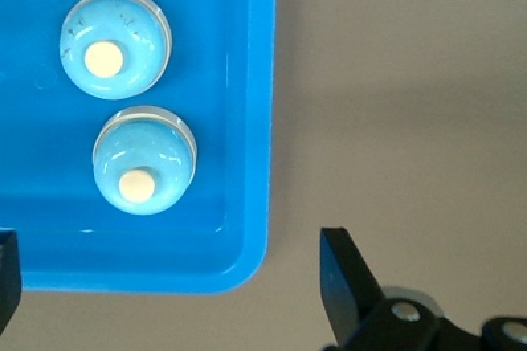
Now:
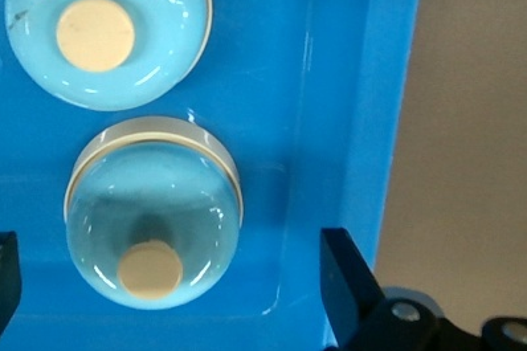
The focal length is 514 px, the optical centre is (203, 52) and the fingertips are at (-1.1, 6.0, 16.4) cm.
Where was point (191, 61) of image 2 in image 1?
[159, 71]
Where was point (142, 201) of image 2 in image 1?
[134, 149]
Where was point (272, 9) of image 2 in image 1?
[206, 41]
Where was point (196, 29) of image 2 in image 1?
[159, 54]
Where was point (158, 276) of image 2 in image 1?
[142, 187]
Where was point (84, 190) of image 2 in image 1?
[103, 145]
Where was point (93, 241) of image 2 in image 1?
[107, 171]
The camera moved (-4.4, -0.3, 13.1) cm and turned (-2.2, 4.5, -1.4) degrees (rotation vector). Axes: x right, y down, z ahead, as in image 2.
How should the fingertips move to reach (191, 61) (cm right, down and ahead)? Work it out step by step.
In image 1: (159, 71)
Lens distortion: small
Corrected for the turn = (159, 71) rotated by (2.2, -4.5, 1.4) degrees = (118, 50)
Parallax in x = 118 - 191 = -73 px
Pixels from centre = 118 - 203 = -85 px
Depth = (focal length * move right - pixels from centre * move ahead) / parallax = (514 * (-4.4) - (-85) * 13.1) / (-73) = (-2261.6 - (-1113.5)) / (-73) = -1148.1 / (-73) = 15.7 cm
Right of the camera = (x - centre x) * depth / focal length = (191 - 203) * 15.7 / 514 = -0.4 cm
Down from the camera = (y - centre y) * depth / focal length = (61 - 52) * 15.7 / 514 = 0.3 cm
Offset = (right, down, depth) - fingertips = (-0.4, 0.3, 15.7) - (-1.1, 6.0, 16.4) = (0.7, -5.7, -0.7) cm
Between the fingers? no
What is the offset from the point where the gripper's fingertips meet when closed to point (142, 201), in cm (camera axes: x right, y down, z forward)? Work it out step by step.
In image 1: (134, 149)
Lens distortion: small
Corrected for the turn = (134, 149) rotated by (2.2, -4.5, 1.4) degrees = (91, 128)
Parallax in y = 128 - 201 = -73 px
Pixels from centre = 128 - 52 = 76 px
Depth = (focal length * move down - pixels from centre * move ahead) / parallax = (514 * (-0.3) - 76 * 13.1) / (-73) = (-154.2 - 995.6) / (-73) = -1149.8 / (-73) = 15.8 cm
Right of the camera = (x - centre x) * depth / focal length = (142 - 203) * 15.8 / 514 = -1.9 cm
Down from the camera = (y - centre y) * depth / focal length = (201 - 52) * 15.8 / 514 = 4.6 cm
Offset = (right, down, depth) - fingertips = (-1.9, 4.6, 15.8) - (-1.1, 6.0, 16.4) = (-0.8, -1.4, -0.6) cm
Between the fingers? maybe
